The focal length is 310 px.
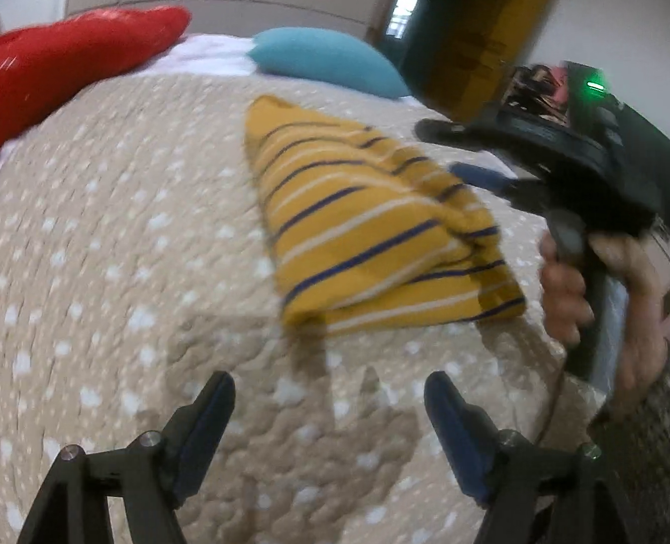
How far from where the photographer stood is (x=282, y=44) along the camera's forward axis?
1.988ft

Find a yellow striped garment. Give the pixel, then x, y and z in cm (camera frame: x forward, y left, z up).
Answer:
(373, 236), at (19.8, -2.5, 2.3)

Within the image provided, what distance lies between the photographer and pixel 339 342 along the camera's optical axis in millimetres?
196

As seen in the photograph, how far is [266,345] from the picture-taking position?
0.181 metres

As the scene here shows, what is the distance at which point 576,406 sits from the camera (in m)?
0.224

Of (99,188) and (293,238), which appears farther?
(99,188)

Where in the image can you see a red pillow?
(31, 87)

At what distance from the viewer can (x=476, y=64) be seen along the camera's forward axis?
7.441 ft

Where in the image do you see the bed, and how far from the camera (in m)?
[98, 257], 0.184 m

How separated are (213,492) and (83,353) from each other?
0.111 m

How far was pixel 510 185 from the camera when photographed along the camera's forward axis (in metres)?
0.227

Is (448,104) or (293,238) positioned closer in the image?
(293,238)

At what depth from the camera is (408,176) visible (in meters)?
0.249

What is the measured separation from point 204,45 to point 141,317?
1075 millimetres

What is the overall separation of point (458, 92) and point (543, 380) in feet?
10.468

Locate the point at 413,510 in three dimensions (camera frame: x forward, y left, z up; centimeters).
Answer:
(13.3, -4.6, -13.5)

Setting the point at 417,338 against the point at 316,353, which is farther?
the point at 417,338

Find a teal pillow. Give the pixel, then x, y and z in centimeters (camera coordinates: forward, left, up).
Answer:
(328,59), at (64.3, 1.4, 53.9)

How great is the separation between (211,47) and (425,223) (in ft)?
3.415

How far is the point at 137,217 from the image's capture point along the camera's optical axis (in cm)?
22.2

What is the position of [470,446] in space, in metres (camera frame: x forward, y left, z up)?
(0.072, -0.040, -0.050)
